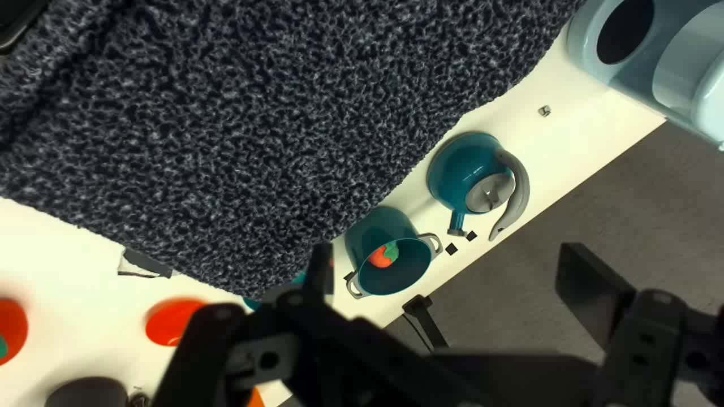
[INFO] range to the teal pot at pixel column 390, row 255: 628 millimeters
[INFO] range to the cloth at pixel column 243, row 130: 407 millimeters
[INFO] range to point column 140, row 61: 341 millimeters
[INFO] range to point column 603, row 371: 80 millimeters
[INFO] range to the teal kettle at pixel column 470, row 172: 556 millimeters
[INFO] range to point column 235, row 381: 110 millimeters
